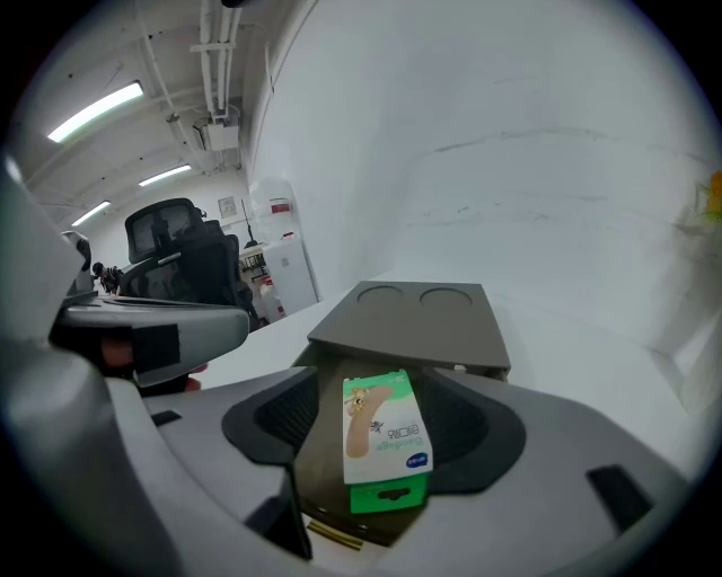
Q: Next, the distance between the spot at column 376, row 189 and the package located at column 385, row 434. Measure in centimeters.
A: about 54.7 cm
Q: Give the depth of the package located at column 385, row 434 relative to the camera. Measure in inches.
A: about 4.6 in
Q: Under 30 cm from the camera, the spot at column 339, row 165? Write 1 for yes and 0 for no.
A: 0
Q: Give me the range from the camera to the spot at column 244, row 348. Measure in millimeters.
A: about 280 mm
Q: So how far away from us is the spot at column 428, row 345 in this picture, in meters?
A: about 0.174 m
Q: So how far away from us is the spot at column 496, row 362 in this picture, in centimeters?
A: about 13.3 cm
